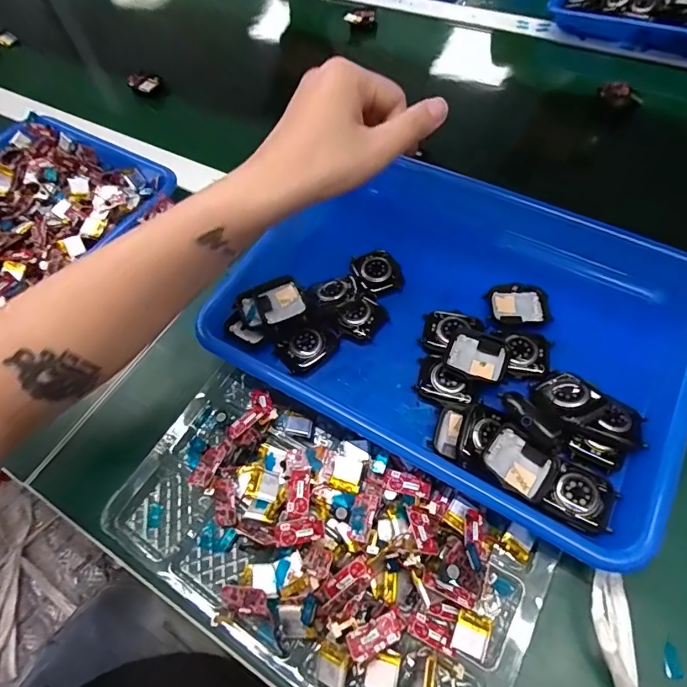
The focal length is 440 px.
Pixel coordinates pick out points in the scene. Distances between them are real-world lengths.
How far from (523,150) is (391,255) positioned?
0.833 meters

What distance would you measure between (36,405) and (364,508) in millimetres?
200

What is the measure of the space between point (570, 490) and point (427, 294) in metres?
0.168

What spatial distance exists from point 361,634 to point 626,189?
1.085 metres

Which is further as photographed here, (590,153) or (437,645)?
(590,153)

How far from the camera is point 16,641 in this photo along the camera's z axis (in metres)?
0.731

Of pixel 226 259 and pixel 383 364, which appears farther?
pixel 383 364

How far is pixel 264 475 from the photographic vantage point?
0.954 ft

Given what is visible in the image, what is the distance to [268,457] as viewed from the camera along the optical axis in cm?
30.5

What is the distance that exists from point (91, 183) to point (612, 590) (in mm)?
538

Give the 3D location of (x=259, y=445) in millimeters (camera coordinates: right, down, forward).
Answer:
(-58, 71, 310)

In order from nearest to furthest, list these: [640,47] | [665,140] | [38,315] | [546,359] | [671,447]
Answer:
[38,315]
[671,447]
[546,359]
[640,47]
[665,140]

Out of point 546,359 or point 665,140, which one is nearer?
point 546,359

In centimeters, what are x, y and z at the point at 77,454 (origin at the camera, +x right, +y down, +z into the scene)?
(-21.0, 8.7, 35.0)

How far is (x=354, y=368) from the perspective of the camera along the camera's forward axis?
1.073 feet

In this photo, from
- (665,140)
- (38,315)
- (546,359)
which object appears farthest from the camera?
(665,140)

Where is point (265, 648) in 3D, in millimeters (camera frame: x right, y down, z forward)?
(-46, 179, 260)

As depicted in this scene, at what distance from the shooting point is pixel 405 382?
0.318 metres

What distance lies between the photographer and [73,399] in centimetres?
27.1

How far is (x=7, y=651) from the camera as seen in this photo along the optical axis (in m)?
0.719

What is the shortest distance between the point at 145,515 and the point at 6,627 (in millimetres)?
688

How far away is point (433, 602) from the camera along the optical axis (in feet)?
0.832

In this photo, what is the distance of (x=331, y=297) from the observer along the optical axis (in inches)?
13.39
